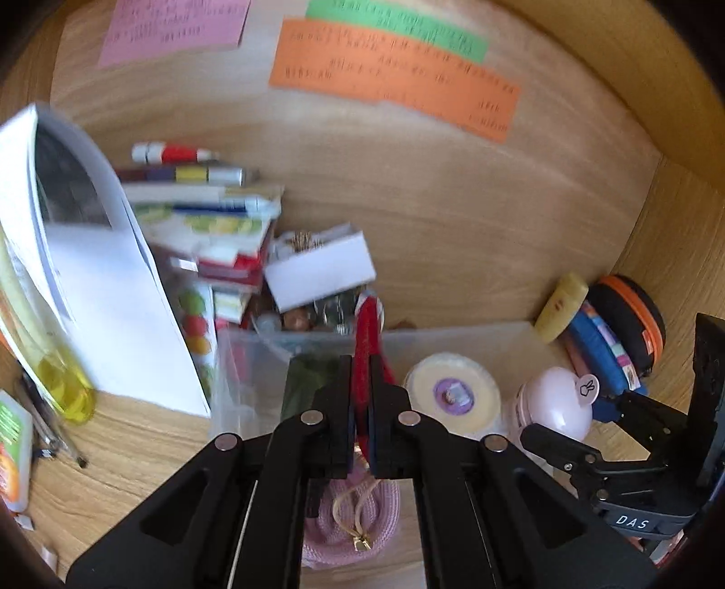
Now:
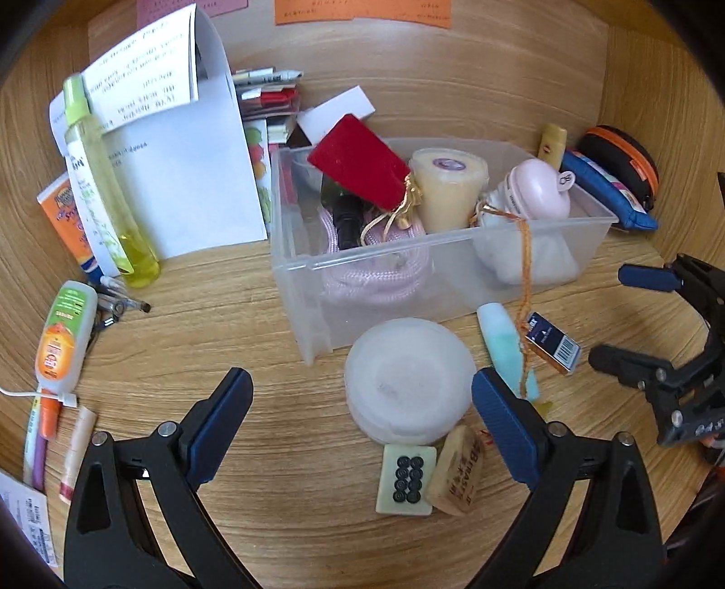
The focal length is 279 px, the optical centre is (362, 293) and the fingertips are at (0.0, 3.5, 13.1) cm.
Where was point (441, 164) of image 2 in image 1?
[444, 397]
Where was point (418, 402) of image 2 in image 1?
out of view
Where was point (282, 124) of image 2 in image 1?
[235, 295]
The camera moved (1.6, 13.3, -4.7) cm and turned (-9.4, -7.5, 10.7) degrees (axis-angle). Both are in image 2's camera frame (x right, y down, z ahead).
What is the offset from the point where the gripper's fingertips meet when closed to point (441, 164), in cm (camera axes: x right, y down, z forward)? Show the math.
Same point in image 1: (444, 397)
Lens distortion: too large to triangulate
Depth ≈ 20.5 cm
Right of the camera ≈ 6.4 cm
Down from the camera ≈ -10.5 cm
Offset = (right, down, depth) − fingertips = (6.4, -10.5, 20.5) − (0.0, 3.5, 13.1) = (6.4, -14.0, 7.4) cm
Between the fingers? no
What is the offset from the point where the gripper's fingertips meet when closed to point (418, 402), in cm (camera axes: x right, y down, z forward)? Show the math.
Same point in image 1: out of view, so can't triangulate
Depth ≈ 11.4 cm
Right of the camera ≈ 2.5 cm
Down from the camera ≈ 4.8 cm
Offset = (right, down, depth) − fingertips = (2.5, 4.8, 11.4) − (0.0, 3.5, 13.1) = (2.5, 1.3, -1.7) cm
Between the fingers? maybe
